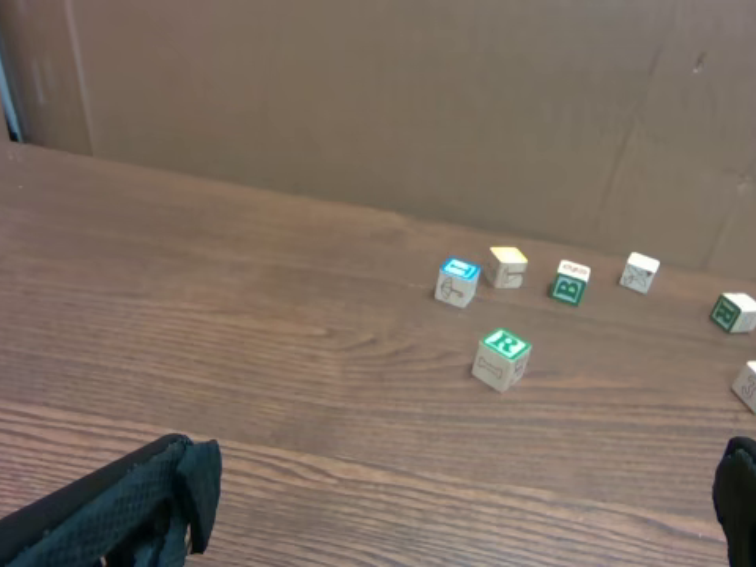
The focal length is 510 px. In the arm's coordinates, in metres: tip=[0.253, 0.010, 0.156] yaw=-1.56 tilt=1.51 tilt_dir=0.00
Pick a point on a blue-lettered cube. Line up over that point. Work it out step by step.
Blue-lettered cube: pixel (457, 273)
Spot straight below the gripper: below the picture
Error right in the picture ≈ 0.035 m
Error up in the picture ≈ 0.331 m
Picture right, in the arm's axes = (cos(yaw), sin(yaw)) = (cos(-1.56), sin(-1.56)) = (0.011, -1.000)
Picture up, in the arm's axes = (-sin(yaw), cos(yaw)) = (1.000, 0.011)
Move = error right * picture right + error up * picture up = 0.035 * (0.011, -1.000) + 0.331 * (1.000, 0.011) = (0.331, -0.031) m
Goal = tip + move = (0.253, 0.010) + (0.331, -0.031) = (0.584, -0.021) m
Length of the move = sqrt(0.331^2 + (-0.031)^2) = 0.332 m
Already lined up (within 0.02 m)? 0.332 >= 0.02, so no
